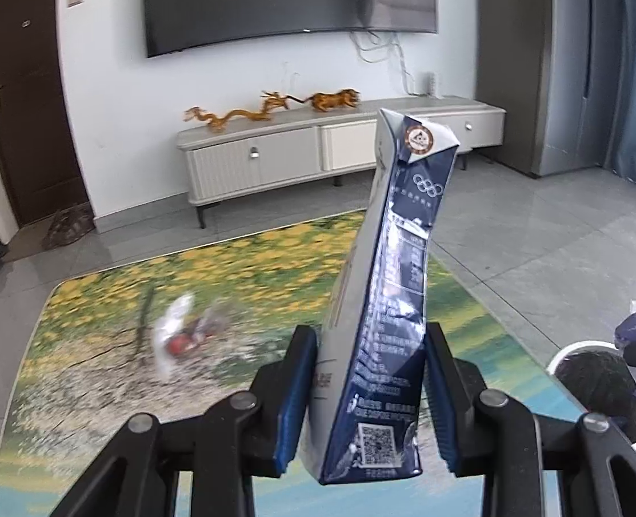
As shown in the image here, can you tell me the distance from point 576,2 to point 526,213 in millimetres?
1318

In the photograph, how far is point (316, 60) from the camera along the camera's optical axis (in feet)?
5.297

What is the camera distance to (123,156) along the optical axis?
155.0 cm

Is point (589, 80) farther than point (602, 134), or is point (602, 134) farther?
point (602, 134)

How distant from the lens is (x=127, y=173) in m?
1.599

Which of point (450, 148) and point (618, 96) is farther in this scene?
point (618, 96)

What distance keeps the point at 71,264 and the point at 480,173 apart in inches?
91.67

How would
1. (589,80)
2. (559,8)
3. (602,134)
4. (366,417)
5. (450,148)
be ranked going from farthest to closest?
(602,134) → (589,80) → (559,8) → (450,148) → (366,417)

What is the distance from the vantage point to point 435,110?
1.663 metres

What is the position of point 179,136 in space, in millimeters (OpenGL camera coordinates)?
(-671, 556, -1496)

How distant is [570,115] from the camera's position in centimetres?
155.7

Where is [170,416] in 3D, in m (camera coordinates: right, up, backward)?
(-0.144, -0.149, -0.288)

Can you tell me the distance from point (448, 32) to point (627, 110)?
1371 mm

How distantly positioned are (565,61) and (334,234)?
1.868 meters

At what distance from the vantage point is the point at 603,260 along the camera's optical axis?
1070 mm

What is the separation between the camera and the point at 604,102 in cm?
157.4

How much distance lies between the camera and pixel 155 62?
136.3 cm

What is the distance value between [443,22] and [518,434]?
2.293m

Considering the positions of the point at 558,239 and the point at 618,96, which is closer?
the point at 558,239

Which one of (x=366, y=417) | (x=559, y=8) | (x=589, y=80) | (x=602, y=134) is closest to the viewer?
(x=366, y=417)

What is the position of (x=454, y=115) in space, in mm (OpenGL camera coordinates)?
(734, 785, -1705)

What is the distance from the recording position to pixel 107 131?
1457mm

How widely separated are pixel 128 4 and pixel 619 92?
3011 mm
